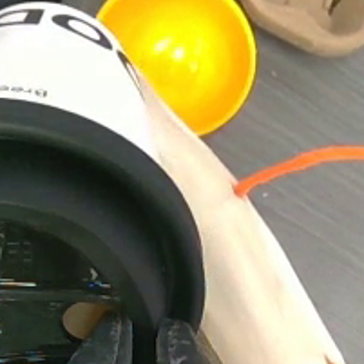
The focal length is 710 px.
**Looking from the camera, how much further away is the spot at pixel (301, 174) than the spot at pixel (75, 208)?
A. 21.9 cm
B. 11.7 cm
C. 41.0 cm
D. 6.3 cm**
C

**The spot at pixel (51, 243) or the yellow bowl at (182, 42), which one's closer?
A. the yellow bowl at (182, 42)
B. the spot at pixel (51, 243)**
B

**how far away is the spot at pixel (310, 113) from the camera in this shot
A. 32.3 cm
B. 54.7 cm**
B

